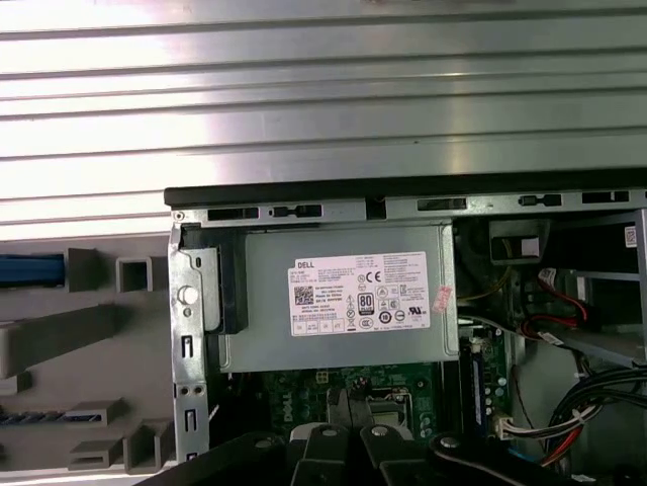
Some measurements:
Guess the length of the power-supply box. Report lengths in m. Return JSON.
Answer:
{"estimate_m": 0.114}
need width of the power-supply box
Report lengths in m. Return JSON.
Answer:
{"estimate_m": 0.075}
